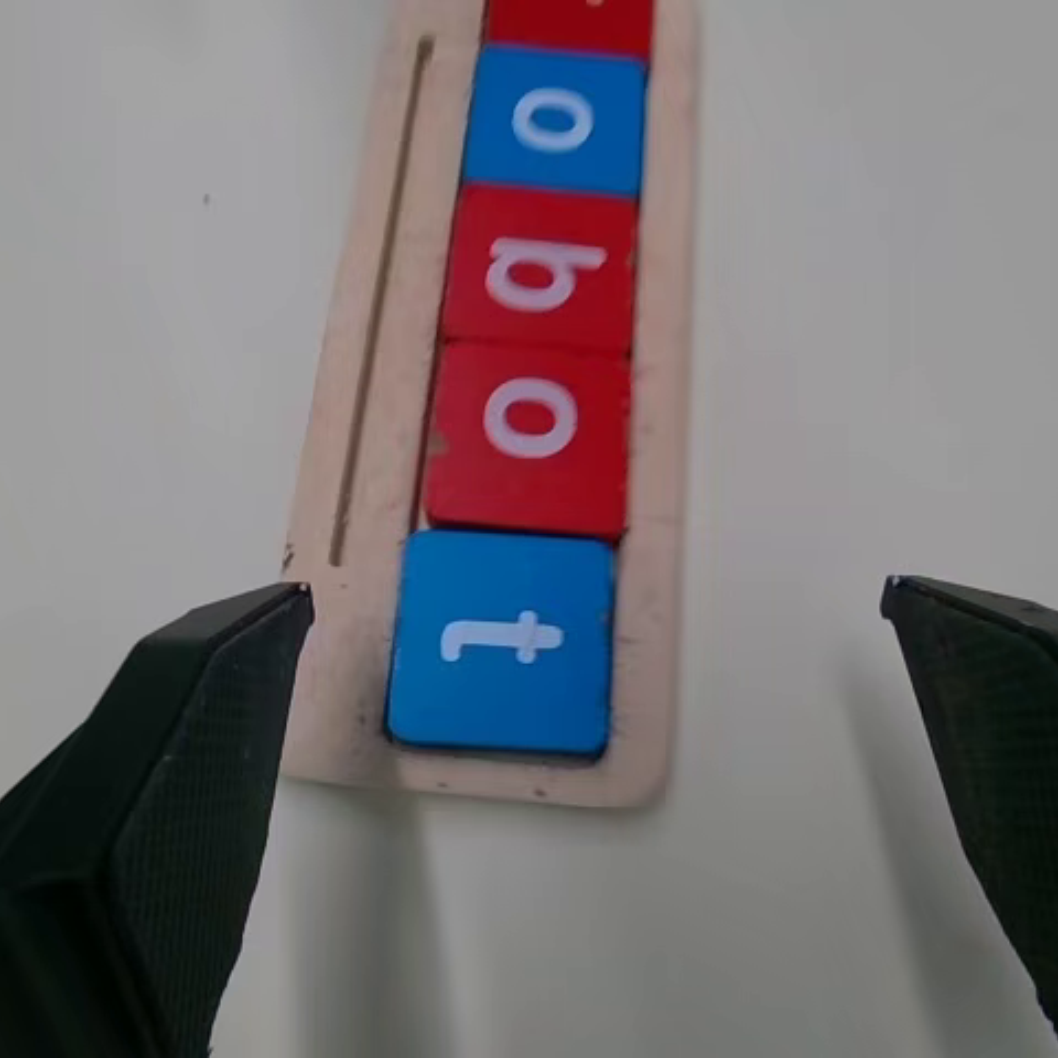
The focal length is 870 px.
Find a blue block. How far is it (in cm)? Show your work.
Pixel: (503, 651)
Endpoints: (496, 751), (507, 535)
Size in the image = sqrt((507 - 496)^2 + (751 - 535)^2) = 216 px
True size ≈ 3.2 cm
Distance = focal length * true size / size in the image = 870 * 3.2 / 216 = 12.9 cm
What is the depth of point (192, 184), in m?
0.171
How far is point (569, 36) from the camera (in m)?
0.171
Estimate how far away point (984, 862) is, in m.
0.084
